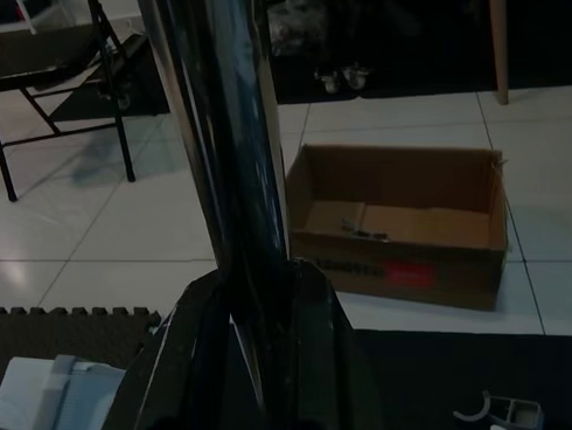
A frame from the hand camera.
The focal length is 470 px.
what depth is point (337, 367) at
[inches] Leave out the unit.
2.8
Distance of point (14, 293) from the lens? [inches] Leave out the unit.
47.4
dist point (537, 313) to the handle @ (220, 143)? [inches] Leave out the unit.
37.8
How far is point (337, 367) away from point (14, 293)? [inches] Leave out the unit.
52.7
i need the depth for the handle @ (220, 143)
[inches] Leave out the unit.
3.1
